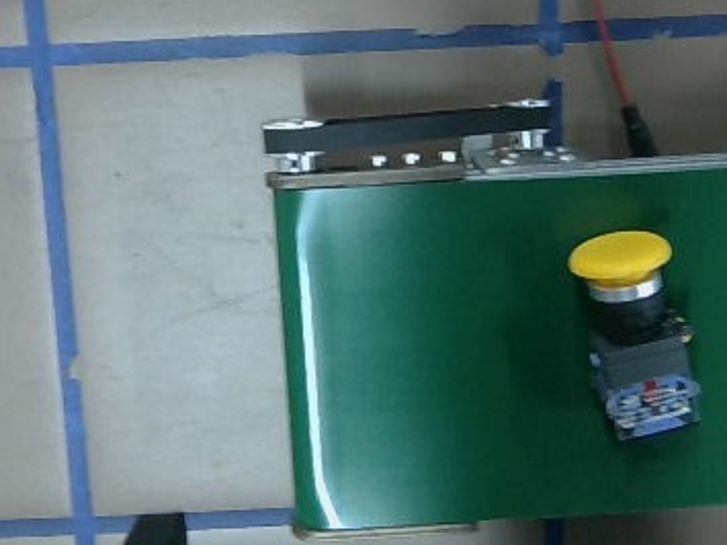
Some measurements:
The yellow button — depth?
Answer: 37.6 centimeters
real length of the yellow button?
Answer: 3.8 centimeters
